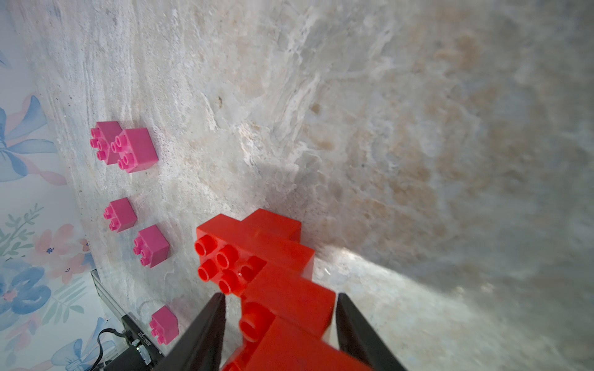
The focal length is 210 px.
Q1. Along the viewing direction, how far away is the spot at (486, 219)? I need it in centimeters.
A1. 7.7 cm from the camera.

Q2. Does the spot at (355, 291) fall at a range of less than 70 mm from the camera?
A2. no

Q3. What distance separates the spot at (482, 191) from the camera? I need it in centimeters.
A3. Estimated at 7.6 cm.

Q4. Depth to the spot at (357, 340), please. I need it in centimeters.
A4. Looks like 7.1 cm.

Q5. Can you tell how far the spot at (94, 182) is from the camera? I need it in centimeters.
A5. The camera is 34.2 cm from the spot at (94, 182).

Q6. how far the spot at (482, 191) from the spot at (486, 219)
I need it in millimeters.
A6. About 10 mm apart.

